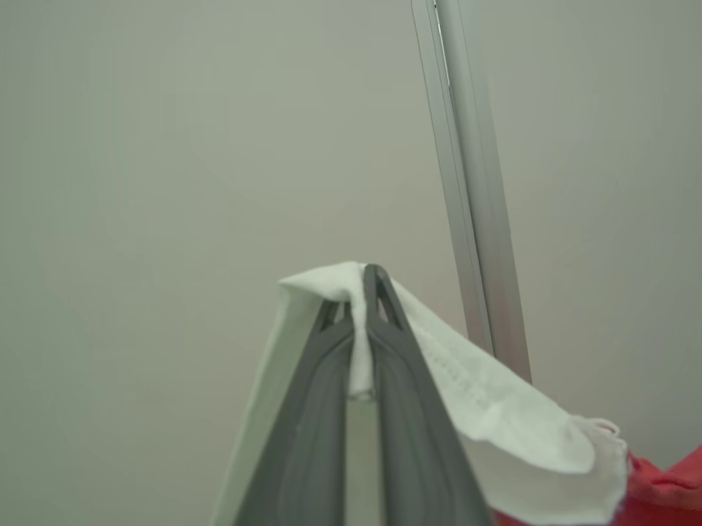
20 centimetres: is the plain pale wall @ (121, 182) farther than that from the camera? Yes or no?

Yes

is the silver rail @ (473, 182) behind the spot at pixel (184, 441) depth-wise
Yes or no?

Yes

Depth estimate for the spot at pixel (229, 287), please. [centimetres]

33.4 centimetres

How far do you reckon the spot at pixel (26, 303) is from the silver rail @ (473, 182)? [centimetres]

43.4 centimetres

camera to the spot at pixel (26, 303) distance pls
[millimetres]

307 millimetres

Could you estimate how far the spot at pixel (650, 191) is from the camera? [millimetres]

399 millimetres

